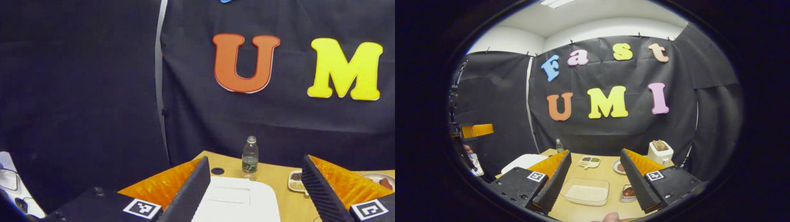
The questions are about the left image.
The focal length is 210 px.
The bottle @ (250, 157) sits 65.8 cm from the camera.
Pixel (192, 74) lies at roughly 98.5 cm from the camera.
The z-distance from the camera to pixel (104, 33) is 77.3 cm.
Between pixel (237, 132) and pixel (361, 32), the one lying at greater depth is pixel (237, 132).
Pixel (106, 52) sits 81.1 cm from the camera.
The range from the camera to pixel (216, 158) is 87.2 cm.
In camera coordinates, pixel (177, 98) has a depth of 106.5 cm.
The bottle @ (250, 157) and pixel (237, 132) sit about 28.6 cm from each other.
